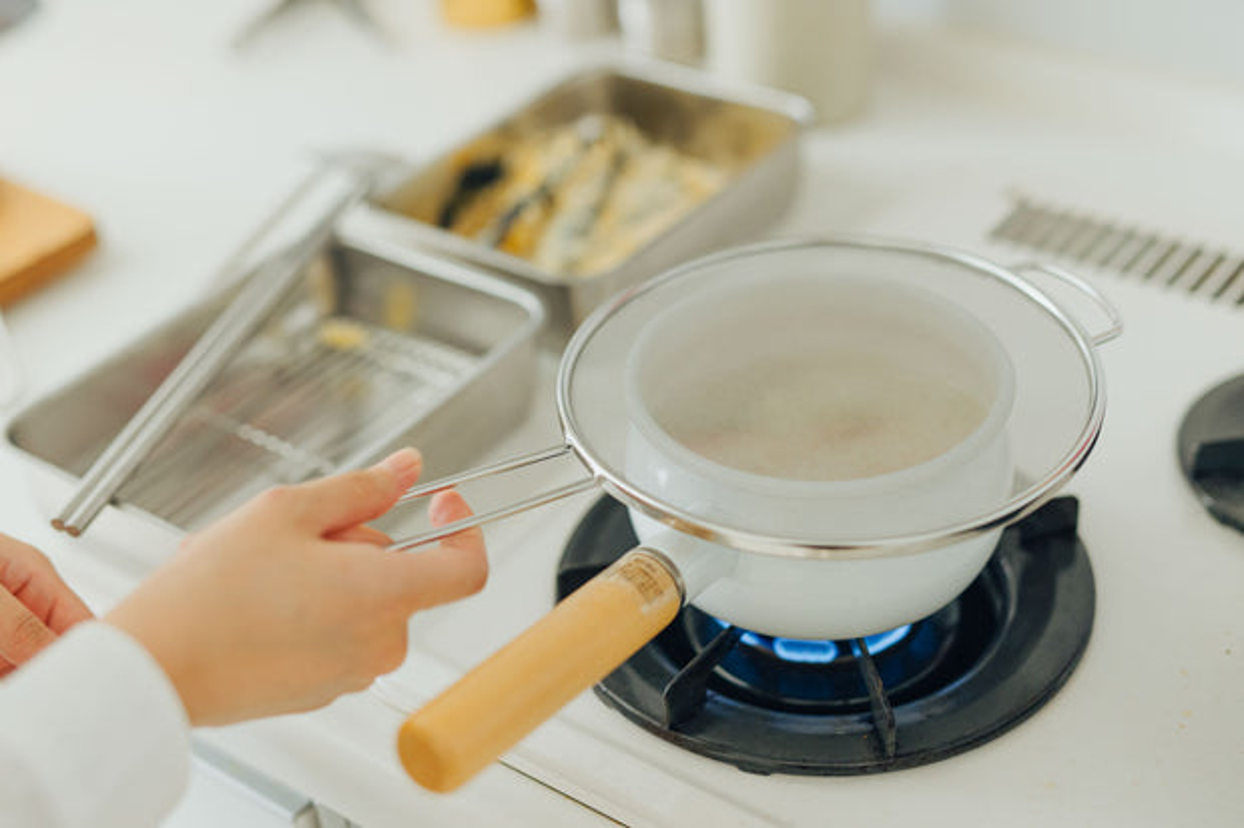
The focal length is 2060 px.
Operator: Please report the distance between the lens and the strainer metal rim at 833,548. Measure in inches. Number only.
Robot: 26.7
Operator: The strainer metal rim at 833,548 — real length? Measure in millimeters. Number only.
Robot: 182
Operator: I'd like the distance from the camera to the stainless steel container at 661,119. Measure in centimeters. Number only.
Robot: 117.2
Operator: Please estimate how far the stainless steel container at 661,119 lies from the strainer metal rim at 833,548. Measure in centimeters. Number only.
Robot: 53.9
